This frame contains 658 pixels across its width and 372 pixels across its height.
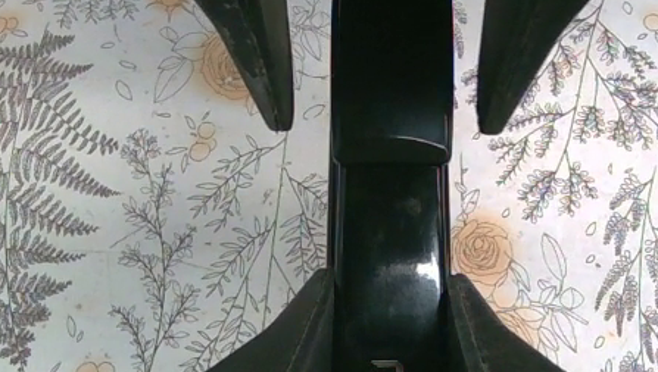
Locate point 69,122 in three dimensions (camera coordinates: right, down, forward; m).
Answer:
(-0.118, -0.029, 0.308)

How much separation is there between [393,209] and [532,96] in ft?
0.570

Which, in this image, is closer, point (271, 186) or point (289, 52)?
point (289, 52)

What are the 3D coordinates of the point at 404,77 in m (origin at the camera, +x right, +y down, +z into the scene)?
(0.016, -0.023, 0.136)

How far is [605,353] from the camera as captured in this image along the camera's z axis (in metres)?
0.243

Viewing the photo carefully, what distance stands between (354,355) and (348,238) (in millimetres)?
24

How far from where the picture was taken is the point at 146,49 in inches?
12.41

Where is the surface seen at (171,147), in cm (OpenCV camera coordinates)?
(-7.0, -1.7, 29.8)

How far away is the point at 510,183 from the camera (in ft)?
0.887

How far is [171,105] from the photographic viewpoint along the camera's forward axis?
304mm

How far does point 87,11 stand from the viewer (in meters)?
0.326

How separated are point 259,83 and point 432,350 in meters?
0.065

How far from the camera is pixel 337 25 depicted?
0.140 meters

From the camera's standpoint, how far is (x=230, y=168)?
0.291 metres

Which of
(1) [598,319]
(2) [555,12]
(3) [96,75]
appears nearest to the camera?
(2) [555,12]

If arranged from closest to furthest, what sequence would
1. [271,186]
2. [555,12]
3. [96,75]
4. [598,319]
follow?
[555,12], [598,319], [271,186], [96,75]

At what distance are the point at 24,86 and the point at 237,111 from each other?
104 millimetres

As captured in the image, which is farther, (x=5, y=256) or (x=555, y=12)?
(x=5, y=256)

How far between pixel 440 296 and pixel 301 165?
0.165 meters

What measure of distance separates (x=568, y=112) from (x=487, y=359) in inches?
8.44

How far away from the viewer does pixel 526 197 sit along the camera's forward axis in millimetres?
267

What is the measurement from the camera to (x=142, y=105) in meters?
0.306

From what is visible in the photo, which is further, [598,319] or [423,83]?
[598,319]
